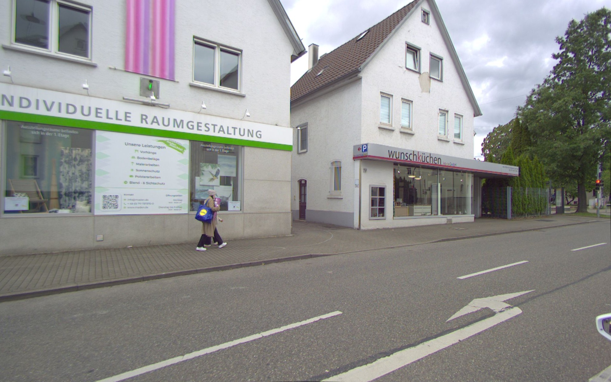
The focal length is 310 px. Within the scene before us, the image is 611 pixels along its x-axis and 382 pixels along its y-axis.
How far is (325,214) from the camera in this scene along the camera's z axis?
15502 millimetres

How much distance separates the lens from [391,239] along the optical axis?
35.8 feet

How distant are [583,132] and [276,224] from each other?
27.7 metres

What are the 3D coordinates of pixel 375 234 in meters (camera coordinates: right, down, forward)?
(2.53, 1.49, 11.79)

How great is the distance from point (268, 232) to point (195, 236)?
8.23 feet

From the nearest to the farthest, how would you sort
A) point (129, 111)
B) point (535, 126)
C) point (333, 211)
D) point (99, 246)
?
point (99, 246) → point (129, 111) → point (333, 211) → point (535, 126)

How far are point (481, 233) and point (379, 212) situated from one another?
4.27 meters

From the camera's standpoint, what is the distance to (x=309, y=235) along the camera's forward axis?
10874 mm

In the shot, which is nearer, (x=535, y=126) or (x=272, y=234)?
(x=272, y=234)

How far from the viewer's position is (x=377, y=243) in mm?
10028

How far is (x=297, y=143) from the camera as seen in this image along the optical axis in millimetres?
17879

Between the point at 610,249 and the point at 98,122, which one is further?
the point at 610,249

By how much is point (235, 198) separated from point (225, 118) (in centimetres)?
253

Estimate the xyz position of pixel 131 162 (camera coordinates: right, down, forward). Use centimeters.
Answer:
(-491, -82, 871)

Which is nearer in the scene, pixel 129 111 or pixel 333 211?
pixel 129 111

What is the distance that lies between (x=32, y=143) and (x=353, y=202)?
10.9m

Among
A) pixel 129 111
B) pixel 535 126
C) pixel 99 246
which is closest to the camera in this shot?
pixel 99 246

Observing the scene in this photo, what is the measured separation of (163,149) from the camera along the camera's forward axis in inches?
362

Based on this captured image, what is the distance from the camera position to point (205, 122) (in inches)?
388

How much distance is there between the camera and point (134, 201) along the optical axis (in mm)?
8766

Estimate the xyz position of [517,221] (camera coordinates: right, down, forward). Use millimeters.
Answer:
(12032, 1530, 17982)

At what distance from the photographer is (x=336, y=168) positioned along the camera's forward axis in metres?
15.1

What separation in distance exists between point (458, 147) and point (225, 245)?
14.9 metres
